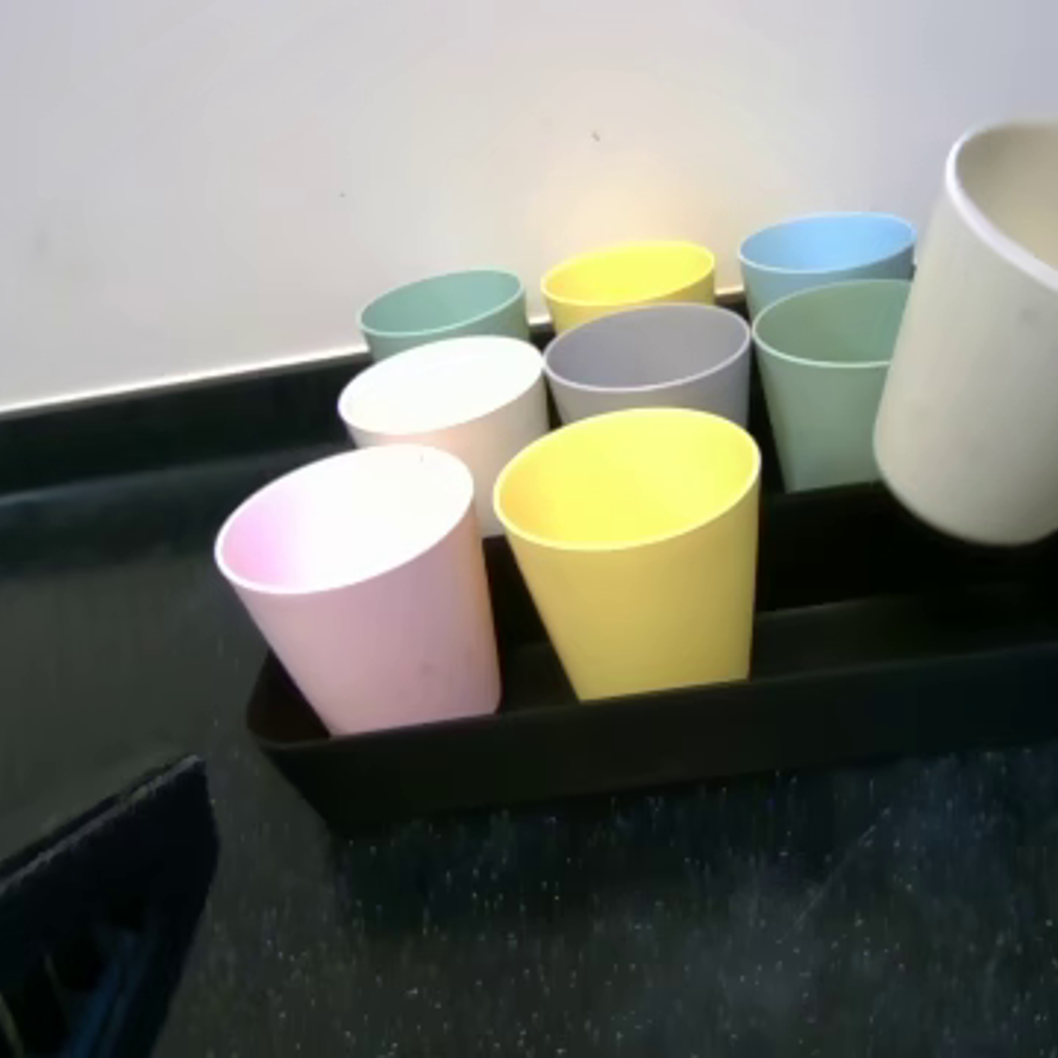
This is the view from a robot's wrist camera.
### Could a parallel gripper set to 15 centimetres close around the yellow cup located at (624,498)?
Yep.

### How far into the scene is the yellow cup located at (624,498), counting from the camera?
Looking through the camera, the yellow cup located at (624,498) is about 31.9 centimetres away.

